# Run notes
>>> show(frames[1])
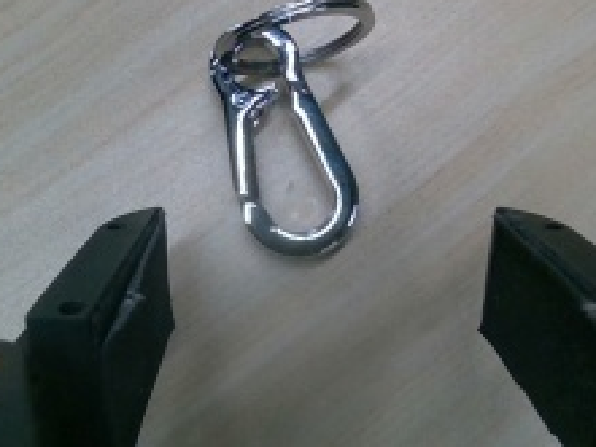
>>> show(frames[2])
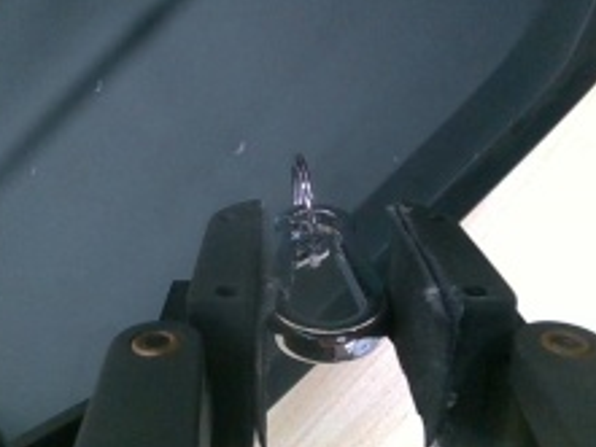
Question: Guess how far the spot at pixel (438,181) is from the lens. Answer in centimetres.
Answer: 19.5

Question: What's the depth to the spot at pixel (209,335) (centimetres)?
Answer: 7.5

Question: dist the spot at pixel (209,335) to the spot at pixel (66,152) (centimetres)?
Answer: 12.6

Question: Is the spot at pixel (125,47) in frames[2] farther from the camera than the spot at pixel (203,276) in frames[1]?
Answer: yes

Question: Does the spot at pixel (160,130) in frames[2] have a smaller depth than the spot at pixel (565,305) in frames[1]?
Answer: no

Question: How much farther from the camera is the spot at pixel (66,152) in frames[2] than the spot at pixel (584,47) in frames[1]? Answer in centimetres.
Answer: 4.8

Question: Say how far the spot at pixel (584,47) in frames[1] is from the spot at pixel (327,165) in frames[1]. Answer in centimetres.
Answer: 6.5

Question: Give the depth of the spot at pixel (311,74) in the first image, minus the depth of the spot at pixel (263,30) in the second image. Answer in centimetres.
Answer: -6.2

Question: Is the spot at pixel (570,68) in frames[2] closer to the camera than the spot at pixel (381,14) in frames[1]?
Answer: no

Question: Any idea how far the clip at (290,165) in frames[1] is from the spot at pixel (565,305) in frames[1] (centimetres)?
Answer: 6.3

